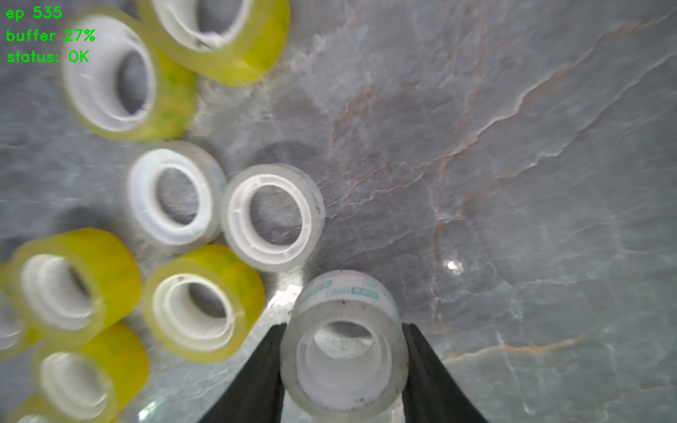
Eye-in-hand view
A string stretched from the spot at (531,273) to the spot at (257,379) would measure 0.113 m.
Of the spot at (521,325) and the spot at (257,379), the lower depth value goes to the spot at (257,379).
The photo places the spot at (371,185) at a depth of 0.102 m.
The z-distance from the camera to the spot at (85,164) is 0.115 m.
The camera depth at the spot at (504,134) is 0.093 m.
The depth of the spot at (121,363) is 0.120 m.
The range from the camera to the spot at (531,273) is 0.102 m.
